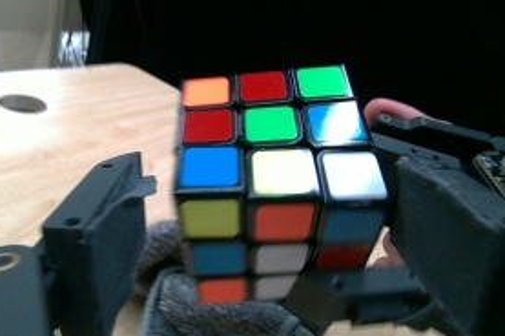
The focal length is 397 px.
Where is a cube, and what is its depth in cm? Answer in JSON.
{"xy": [272, 174], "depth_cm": 11.1}
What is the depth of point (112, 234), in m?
0.080
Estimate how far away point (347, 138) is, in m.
0.117
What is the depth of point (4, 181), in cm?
32.0
